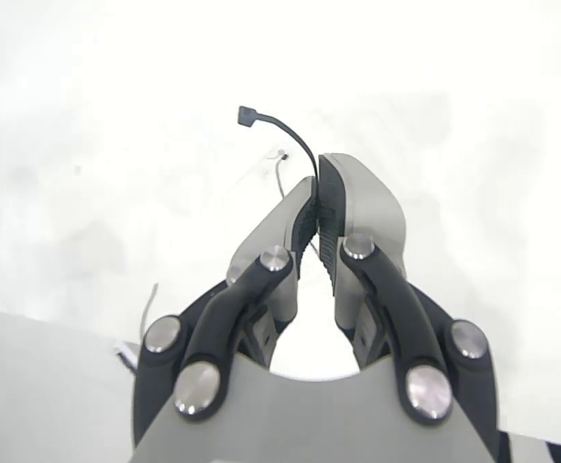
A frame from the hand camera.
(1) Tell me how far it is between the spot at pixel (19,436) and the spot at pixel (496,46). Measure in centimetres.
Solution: 327.9 centimetres
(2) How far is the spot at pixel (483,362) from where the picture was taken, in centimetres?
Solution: 6.6 centimetres
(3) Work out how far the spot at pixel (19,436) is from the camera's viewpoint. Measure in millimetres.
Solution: 2502 millimetres
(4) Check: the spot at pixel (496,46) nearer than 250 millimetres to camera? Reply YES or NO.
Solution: YES
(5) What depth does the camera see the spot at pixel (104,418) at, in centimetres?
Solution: 196.1 centimetres
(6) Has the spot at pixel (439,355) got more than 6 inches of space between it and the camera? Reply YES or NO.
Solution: NO
